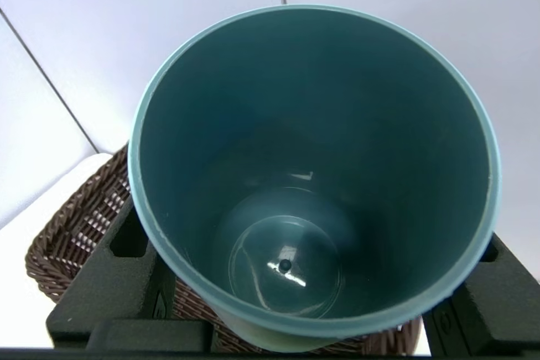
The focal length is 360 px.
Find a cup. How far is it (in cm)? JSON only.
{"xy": [310, 127], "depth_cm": 12.7}
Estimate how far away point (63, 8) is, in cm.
37.4
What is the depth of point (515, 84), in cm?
19.5
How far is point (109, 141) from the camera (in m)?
0.537
